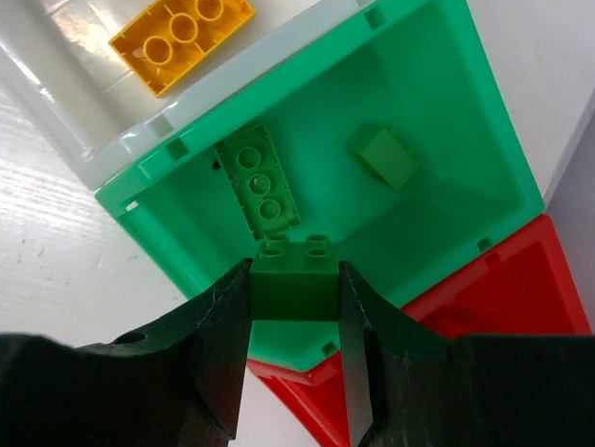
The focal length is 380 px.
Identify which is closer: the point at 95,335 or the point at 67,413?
the point at 67,413

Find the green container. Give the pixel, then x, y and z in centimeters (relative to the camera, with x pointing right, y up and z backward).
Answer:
(434, 108), at (7.1, 5.9, -19.1)

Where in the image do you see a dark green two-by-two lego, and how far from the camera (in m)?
[294, 282], 0.138 m

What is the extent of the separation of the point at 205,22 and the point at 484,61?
0.420 ft

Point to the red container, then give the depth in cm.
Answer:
(512, 282), 23.7 cm

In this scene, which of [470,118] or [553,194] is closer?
[470,118]

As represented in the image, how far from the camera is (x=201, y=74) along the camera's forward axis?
19.6cm

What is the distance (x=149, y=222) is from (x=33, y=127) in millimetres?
90

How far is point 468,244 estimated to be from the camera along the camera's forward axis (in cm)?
17.5

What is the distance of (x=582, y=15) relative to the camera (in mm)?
228

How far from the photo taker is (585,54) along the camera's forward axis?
236 millimetres

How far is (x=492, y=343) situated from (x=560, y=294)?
0.660 ft

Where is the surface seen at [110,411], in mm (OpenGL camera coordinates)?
(-24, -24, -49)

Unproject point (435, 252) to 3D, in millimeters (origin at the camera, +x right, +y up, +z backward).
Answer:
(68, -14, -183)

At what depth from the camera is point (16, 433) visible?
0.035 meters

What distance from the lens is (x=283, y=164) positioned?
0.739 ft

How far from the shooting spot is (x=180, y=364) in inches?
2.54

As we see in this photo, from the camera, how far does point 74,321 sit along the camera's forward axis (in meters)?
0.239

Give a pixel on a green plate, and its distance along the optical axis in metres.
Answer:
[310,166], 0.228 metres

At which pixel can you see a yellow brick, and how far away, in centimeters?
[181,36], 18.1 centimeters

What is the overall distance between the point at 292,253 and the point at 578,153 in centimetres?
24.8

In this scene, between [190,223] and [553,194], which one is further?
[553,194]

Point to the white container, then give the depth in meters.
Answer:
[52, 99], 0.161 meters
